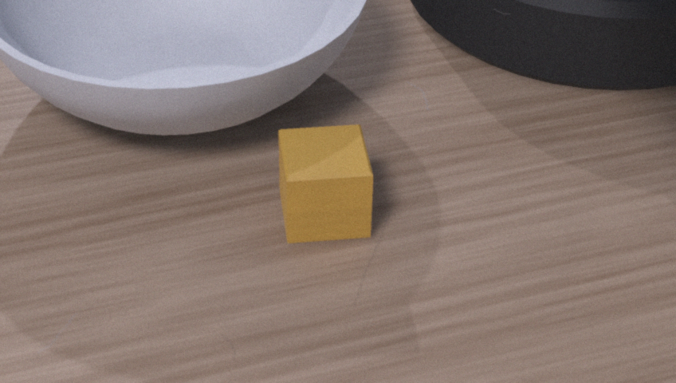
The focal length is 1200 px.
Q1. What's the straight distance from the cube seen at [325, 183] over to the spot at [618, 10] in cm? No need to be exact. Return JSON.
A1. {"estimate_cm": 12}

Q2. The spot at [50, 9] from the spot at [544, 30], distance in cm? No need to be exact. Return JSON.
A2. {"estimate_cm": 17}

Q3. What's the depth of the spot at [50, 9] in this frame in cm? No need to be exact. Return JSON.
A3. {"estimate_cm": 42}

Q4. What is the direct line distance between the spot at [444, 270] and the spot at [340, 116] in cm? No need to be exact. Return JSON.
A4. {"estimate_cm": 8}

Q5. The spot at [618, 10] is how far from the camera in cm? No need to be exact. Return JSON.
A5. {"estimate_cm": 39}

Q6. what's the real distance the spot at [330, 160] to the spot at [396, 245]
Measure in cm. No need to be exact. Return JSON.
A6. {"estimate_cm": 3}

Q7. The cube seen at [325, 183] is how far from the camera in cm? No need to be exact. Return JSON.
A7. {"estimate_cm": 34}

Q8. 60 centimeters: is the spot at [396, 245] farther than that from the camera? Return JSON.
A8. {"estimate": false}

